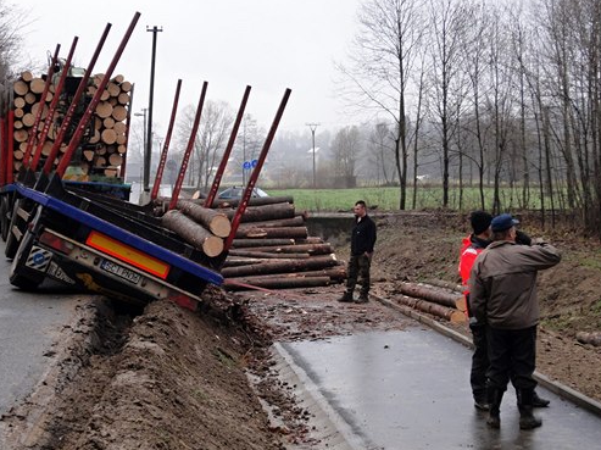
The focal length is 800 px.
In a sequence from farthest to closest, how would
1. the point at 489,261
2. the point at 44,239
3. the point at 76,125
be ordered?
the point at 76,125 > the point at 44,239 > the point at 489,261

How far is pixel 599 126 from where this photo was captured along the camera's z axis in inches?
843

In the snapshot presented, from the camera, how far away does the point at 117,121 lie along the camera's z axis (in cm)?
1783

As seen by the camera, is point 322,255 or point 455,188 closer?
point 322,255

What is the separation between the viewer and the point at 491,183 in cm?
3807

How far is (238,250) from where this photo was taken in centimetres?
1722

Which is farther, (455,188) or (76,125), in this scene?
(455,188)

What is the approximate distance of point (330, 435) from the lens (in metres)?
7.26

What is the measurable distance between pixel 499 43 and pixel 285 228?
1549 cm

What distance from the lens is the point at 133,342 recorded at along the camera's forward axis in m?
8.60

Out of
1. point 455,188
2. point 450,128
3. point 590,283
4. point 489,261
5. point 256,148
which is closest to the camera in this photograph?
point 489,261

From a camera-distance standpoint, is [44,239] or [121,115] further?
[121,115]

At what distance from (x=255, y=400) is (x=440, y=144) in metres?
25.7

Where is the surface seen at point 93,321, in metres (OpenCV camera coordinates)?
(-2.61, 1.21, 10.07)

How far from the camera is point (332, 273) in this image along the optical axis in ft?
55.8

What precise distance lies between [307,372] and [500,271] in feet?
10.9

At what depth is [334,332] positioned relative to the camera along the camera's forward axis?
11.9 m

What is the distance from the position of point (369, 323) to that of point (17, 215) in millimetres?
6399

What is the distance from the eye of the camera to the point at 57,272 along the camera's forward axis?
1117 centimetres

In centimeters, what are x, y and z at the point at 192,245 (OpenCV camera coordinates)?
(-154, 29, 1138)

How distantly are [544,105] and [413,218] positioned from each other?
5454mm

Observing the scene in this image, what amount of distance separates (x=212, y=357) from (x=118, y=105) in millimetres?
9580

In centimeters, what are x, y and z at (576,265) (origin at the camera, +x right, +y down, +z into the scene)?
(530, 77, 1559)
